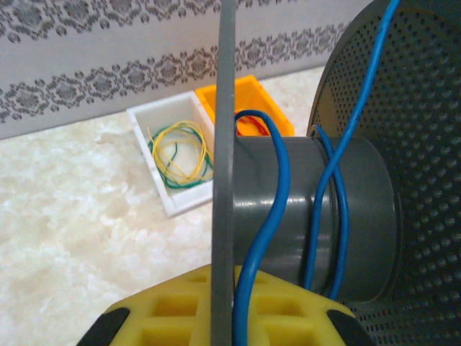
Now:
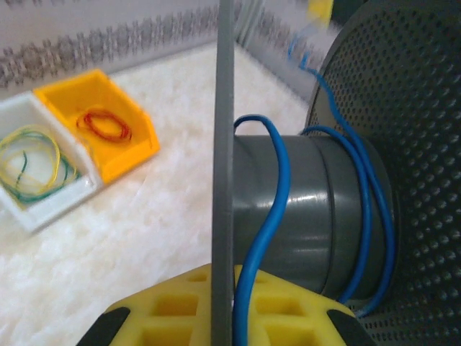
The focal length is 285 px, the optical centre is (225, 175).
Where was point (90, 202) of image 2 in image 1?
hidden
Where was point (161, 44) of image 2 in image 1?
[314, 55]
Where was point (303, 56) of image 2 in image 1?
out of view
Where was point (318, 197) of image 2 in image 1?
moved
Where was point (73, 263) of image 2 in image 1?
[196, 254]
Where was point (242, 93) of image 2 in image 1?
hidden
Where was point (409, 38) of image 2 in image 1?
moved
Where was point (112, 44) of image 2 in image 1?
[267, 52]
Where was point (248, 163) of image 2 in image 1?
moved
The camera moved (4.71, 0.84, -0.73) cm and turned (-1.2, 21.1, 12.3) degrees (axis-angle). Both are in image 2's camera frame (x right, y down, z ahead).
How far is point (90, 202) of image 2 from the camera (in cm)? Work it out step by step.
Match in image 1: hidden, so can't triangulate
Estimated depth ≈ 45.7 cm
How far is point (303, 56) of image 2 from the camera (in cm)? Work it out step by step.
Match in image 1: out of view, so can't triangulate
Estimated depth ≈ 77.1 cm
